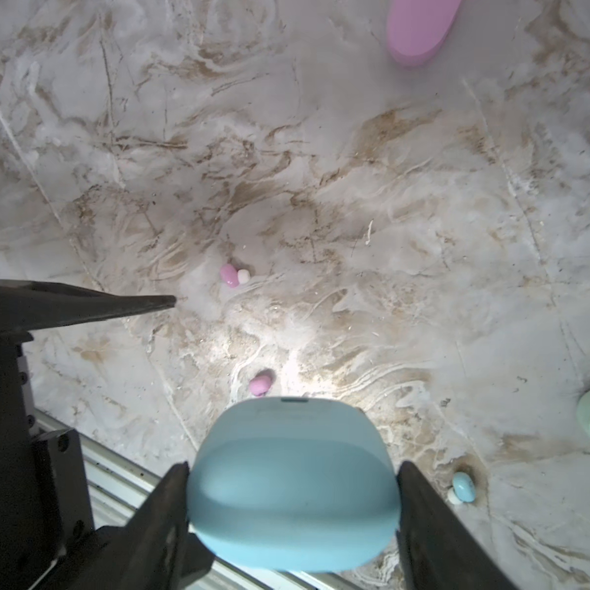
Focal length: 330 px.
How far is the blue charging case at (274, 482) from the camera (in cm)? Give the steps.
True size ≈ 5.7 cm
Edges: (188, 479), (398, 488)
Size in the image = √((398 − 188)² + (488 − 479)²) = 210 px
Distance = focal length × true size ÷ size in the image = 330 × 5.7 ÷ 210 = 9.0 cm
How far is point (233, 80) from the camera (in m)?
0.279
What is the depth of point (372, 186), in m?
0.262
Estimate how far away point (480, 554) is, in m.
0.062
